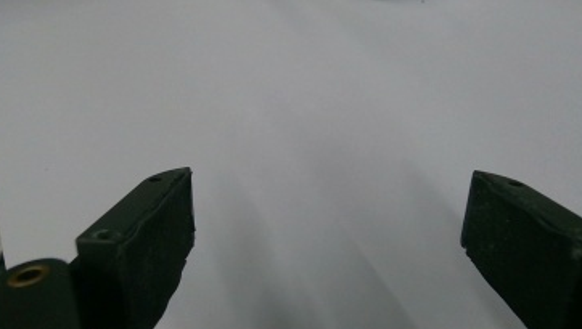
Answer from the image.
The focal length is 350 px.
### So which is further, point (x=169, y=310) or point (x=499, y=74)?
point (x=499, y=74)

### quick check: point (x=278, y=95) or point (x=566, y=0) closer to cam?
point (x=278, y=95)

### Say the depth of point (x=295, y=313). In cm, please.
12.9 centimetres

